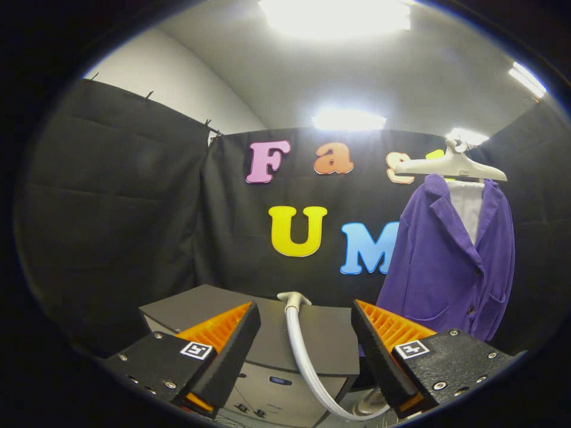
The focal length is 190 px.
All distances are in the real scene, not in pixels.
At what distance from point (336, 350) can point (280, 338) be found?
0.389ft

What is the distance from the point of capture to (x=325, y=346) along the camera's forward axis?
0.286m

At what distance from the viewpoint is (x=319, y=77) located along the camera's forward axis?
1.635 m

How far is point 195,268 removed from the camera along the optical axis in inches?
40.72

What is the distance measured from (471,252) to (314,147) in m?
1.041

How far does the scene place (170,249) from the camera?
35.55 inches

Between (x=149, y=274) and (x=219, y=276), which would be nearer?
(x=149, y=274)

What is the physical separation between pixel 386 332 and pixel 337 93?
2.643 m

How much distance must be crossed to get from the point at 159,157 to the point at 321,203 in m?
0.959

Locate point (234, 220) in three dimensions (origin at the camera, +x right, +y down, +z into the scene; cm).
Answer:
(-29.5, 4.3, 109.0)

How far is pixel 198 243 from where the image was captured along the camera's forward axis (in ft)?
3.529

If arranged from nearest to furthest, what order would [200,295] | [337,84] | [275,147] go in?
[200,295], [275,147], [337,84]

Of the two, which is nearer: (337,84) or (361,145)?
(361,145)

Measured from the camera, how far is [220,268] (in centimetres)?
103.2

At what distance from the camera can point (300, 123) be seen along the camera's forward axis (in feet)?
9.276

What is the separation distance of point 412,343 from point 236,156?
130.6cm

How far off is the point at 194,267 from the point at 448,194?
1.231 m

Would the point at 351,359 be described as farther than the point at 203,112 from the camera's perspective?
No

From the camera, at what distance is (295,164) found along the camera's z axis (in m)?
1.119

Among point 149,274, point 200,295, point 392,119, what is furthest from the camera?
point 392,119

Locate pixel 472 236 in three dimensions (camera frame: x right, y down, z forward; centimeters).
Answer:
(44.3, 5.7, 30.0)

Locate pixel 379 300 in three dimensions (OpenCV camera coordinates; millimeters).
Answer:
(239, 259, 417)

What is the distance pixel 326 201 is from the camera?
3.390ft
